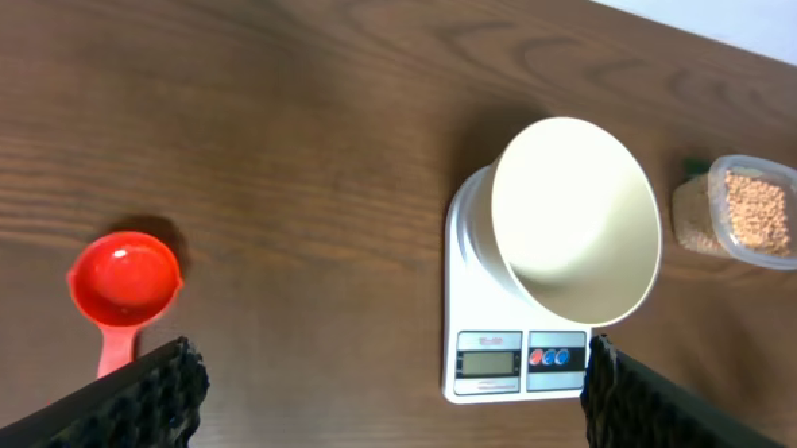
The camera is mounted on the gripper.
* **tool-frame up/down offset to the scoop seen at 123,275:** 10.1 cm down
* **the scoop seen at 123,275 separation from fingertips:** 28.8 cm
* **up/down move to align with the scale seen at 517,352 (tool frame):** 21.1 cm down
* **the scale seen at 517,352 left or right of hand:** Right
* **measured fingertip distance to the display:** 31.1 cm
